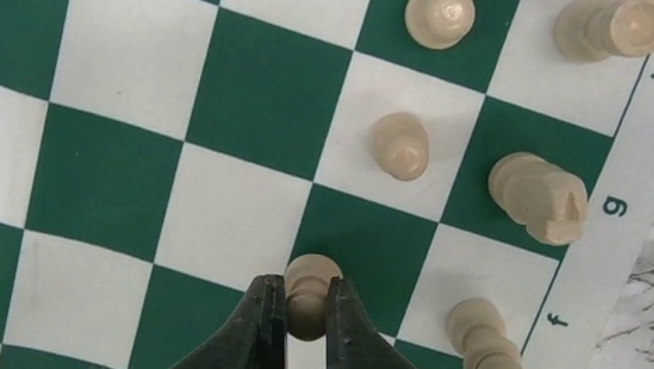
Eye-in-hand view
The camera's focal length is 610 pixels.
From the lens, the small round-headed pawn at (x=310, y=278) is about 6.1 in away.
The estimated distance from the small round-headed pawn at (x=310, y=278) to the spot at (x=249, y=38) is 2.5 in.
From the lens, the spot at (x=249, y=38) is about 6.4 in away.
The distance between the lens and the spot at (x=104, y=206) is 6.7 in.
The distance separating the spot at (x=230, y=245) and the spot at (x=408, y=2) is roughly 3.2 in.
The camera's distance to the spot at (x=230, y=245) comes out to 6.8 in.
